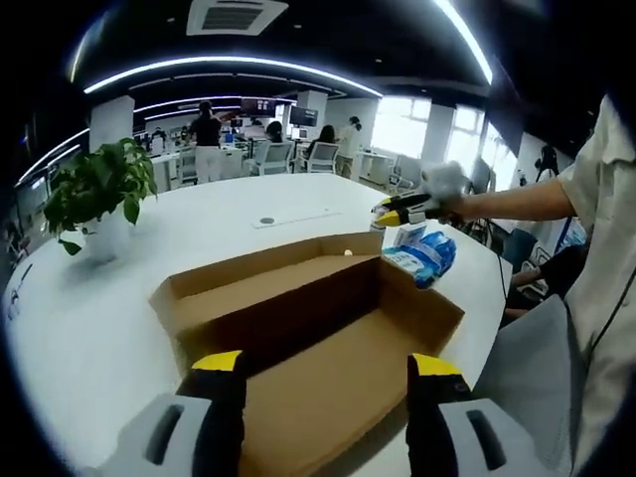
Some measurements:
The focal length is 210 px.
[request] how about the point at x=198, y=178, is it farther than 200 inches from the camera
Answer yes or no.
[reply] No.
[request] is the point at x=426, y=238 behind the point at x=400, y=106 depth-wise
Answer yes or no.
[reply] No.
[request] Need depth of the point at x=445, y=289 from the camera. I need it in inches.
[reply] 16.0
[request] Which is the more faraway one, the point at x=462, y=201 or the point at x=395, y=422?
[reply] point at x=462, y=201
[request] What's the 3D distance the point at x=419, y=155 to the point at x=395, y=422 in inches?
[reply] 196.6
[request] Tell me how far into the scene the point at x=419, y=155 sits, measured from the camera. I need it in inches.
[reply] 156.9
